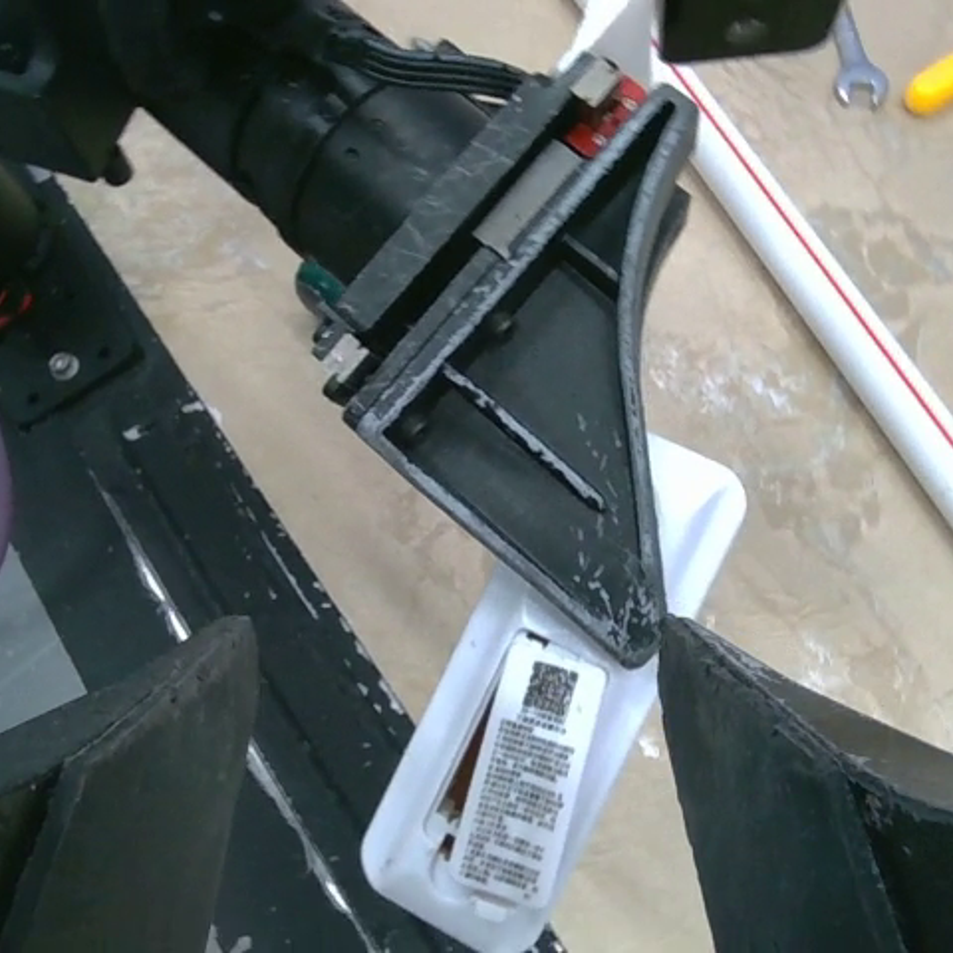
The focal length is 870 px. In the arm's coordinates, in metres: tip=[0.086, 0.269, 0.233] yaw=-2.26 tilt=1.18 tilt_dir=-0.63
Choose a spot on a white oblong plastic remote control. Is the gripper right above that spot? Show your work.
White oblong plastic remote control: pixel (544, 741)
Spot straight below the gripper: (490, 687)
Gap right in the picture: about 0.012 m
Gap up in the picture: about -0.012 m
Picture right, in the arm's axes = (cos(yaw), sin(yaw)) = (cos(-2.26), sin(-2.26)) = (-0.636, -0.772)
Picture up, in the arm's axes = (-sin(yaw), cos(yaw)) = (0.772, -0.636)
Move = gap right * picture right + gap up * picture up = 0.012 * (-0.636, -0.772) + (-0.012) * (0.772, -0.636) = (-0.017, -0.002) m
New position = tip + move = (0.086, 0.269) + (-0.017, -0.002) = (0.069, 0.267) m
Length of the move = sqrt((-0.017)^2 + (-0.002)^2) = 0.017 m
Lined up (within 0.02 m)? 0.017 < 0.02, so yes
